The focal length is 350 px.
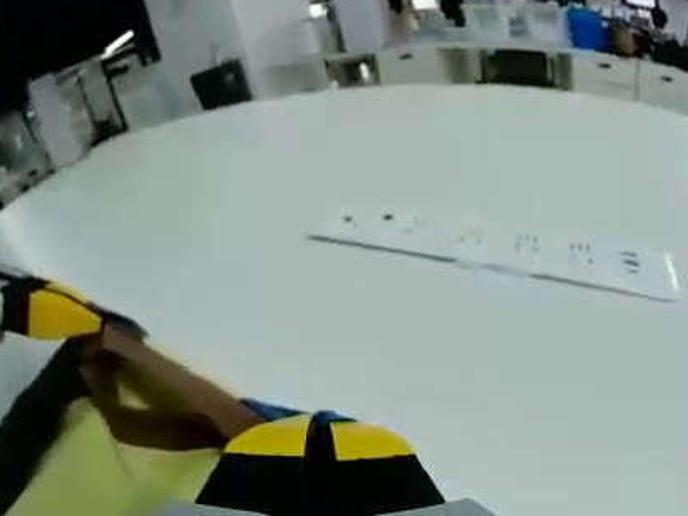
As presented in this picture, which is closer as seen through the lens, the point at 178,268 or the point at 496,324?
the point at 496,324

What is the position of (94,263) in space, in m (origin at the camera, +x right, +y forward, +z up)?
(-0.296, 0.348, -0.006)

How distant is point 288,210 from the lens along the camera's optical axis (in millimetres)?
344

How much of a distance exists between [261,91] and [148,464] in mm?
2790

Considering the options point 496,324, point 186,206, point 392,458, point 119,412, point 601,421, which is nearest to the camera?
point 392,458

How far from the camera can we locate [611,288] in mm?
182

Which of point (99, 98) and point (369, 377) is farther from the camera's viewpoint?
point (99, 98)

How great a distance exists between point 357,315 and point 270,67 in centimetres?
281.6

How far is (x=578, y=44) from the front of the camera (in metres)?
1.433

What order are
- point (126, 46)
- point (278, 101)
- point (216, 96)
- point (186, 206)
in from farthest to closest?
point (126, 46), point (216, 96), point (278, 101), point (186, 206)

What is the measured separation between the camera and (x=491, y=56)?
2471 millimetres

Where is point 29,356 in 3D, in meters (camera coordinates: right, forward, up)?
(-0.298, 0.229, -0.094)

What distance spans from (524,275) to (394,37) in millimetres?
2373

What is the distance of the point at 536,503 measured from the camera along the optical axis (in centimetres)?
10.3

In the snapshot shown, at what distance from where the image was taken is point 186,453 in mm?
132

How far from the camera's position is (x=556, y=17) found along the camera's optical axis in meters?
1.394

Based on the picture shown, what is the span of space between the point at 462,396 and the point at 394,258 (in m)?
0.119

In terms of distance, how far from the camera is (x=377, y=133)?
0.492m

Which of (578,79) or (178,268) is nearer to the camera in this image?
(178,268)

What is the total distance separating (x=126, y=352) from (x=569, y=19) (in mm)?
2370

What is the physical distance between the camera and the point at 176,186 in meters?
0.492

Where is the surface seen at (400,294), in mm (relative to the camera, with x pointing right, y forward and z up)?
(36, 221, -23)

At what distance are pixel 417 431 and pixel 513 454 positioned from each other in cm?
4.6
